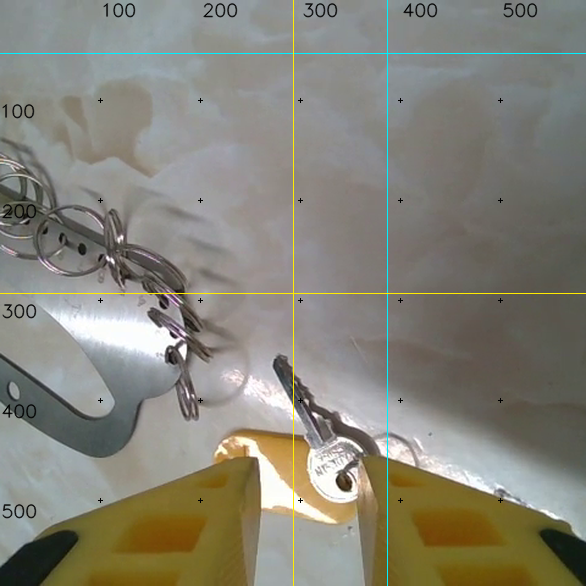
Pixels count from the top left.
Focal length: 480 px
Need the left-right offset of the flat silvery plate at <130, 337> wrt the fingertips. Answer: left: 2.3 inches
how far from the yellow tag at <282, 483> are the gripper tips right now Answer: about 2.0 inches
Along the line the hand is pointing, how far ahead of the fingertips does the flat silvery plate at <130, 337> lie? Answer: about 2.7 inches
